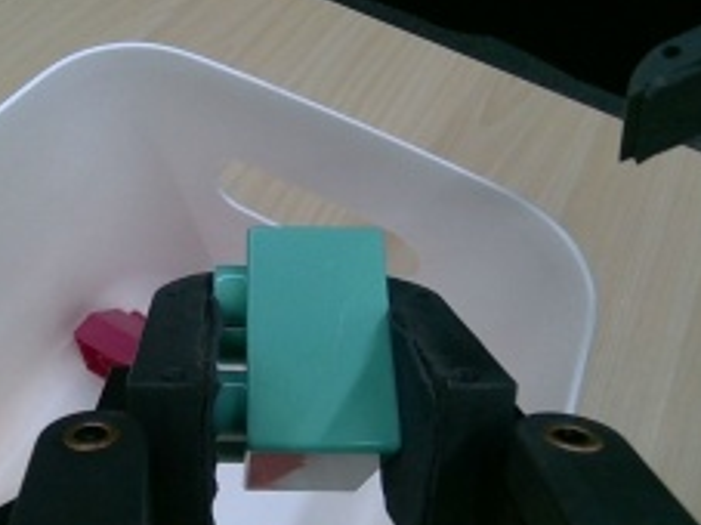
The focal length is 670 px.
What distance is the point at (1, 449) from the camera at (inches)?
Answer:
Around 10.3 inches.
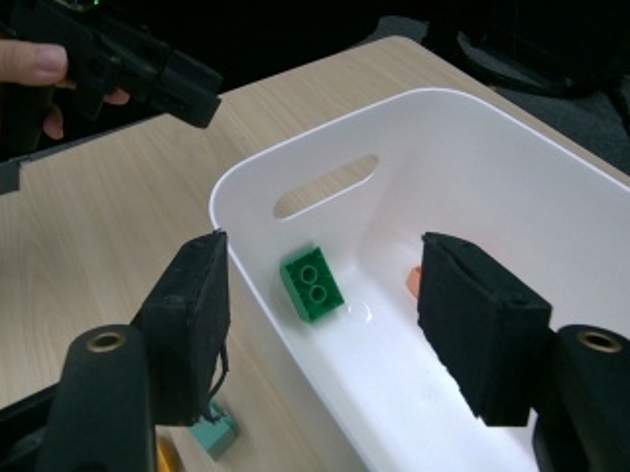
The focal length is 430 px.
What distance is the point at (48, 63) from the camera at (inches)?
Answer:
Around 8.6 inches.
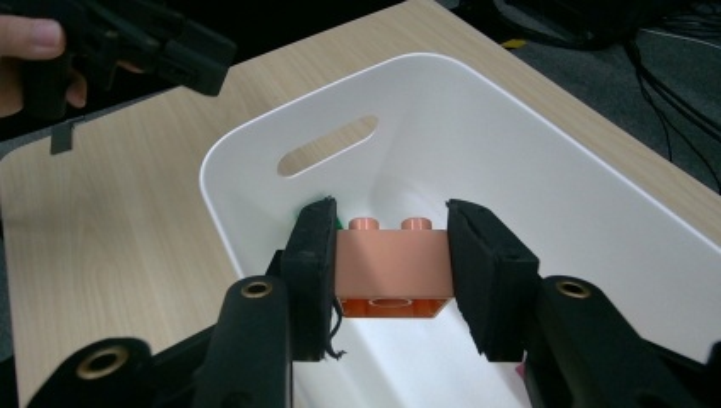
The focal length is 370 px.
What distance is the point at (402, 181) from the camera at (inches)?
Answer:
Around 13.1 inches.
